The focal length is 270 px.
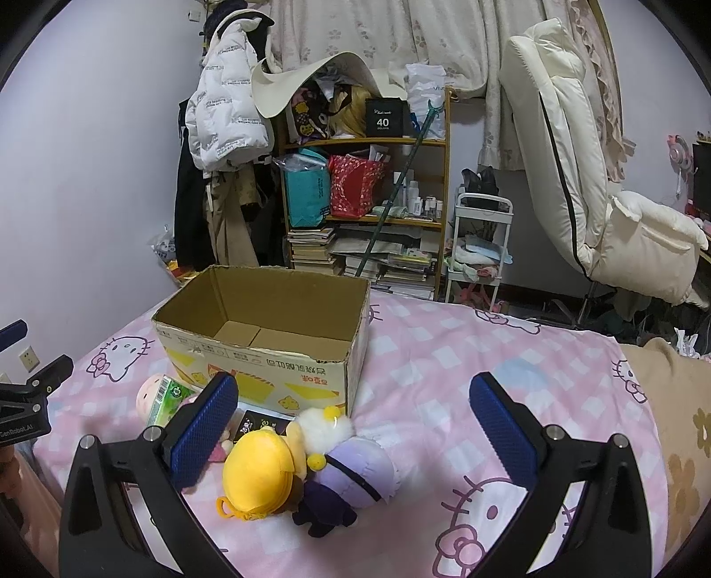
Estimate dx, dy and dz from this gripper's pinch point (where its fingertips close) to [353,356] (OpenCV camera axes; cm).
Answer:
(-0.2, 2.2, 12.8)

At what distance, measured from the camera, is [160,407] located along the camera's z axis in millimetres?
222

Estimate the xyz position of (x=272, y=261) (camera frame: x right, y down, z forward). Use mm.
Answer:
(-407, -170, 1333)

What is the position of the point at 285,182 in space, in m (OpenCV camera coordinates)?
(-0.294, -0.487, 1.083)

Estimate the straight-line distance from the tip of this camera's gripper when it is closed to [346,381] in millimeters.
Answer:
118

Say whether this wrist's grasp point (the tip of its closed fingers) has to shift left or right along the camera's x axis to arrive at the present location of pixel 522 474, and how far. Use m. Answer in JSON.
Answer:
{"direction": "right", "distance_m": 0.048}

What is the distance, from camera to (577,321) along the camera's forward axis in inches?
33.23

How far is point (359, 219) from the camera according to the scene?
3.575ft

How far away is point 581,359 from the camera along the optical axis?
34.1 centimetres

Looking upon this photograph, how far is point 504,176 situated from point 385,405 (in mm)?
1158

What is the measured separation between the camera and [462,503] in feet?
0.64

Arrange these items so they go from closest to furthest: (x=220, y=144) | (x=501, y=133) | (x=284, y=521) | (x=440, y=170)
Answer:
(x=284, y=521)
(x=220, y=144)
(x=501, y=133)
(x=440, y=170)

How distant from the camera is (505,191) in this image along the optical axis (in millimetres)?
1053

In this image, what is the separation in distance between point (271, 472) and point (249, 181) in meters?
1.21

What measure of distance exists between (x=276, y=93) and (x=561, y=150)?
95.8cm

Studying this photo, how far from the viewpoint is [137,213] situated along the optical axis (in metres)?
0.95

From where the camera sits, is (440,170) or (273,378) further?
(440,170)

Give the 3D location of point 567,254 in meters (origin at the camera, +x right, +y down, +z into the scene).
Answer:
(0.612, -0.116, 0.603)

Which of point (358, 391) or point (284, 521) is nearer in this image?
point (284, 521)

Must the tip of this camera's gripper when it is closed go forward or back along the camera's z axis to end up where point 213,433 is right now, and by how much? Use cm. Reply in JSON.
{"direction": "back", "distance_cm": 5.1}

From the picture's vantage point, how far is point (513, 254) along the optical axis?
119.8 centimetres

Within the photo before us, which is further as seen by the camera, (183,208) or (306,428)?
(183,208)

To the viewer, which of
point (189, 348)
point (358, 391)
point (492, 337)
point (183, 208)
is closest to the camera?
point (189, 348)

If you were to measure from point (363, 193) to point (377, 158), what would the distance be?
154 millimetres

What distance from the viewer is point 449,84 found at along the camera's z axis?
2.786ft

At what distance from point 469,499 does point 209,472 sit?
268mm

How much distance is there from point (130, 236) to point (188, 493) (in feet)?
4.07
